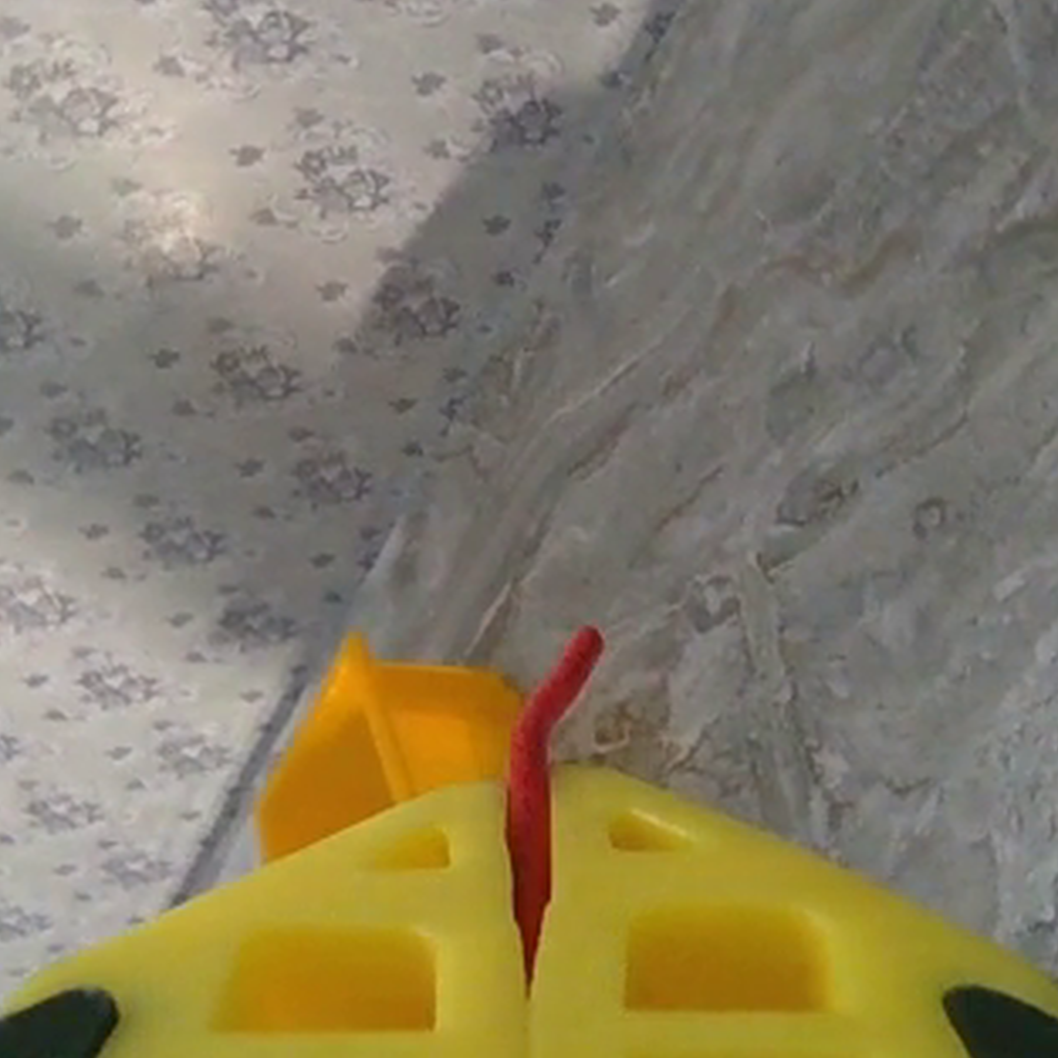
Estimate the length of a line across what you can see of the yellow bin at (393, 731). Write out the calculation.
True size ≈ 10.8 cm
Opposite edges: (277, 761), (499, 679)
Apparent size = sqrt((499 - 277)^2 + (761 - 679)^2) = 237 px
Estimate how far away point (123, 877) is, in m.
0.88
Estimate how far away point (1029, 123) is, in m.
0.40
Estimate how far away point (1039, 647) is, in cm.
36.6
